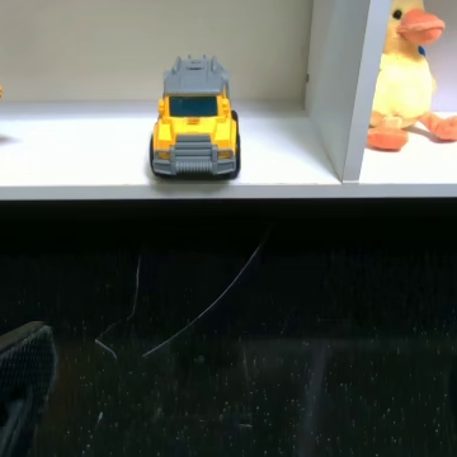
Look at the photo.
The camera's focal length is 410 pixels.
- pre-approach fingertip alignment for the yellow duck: 13 centimeters right, 3 centimeters up
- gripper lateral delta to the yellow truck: 4 centimeters left
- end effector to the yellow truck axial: 19 centimeters
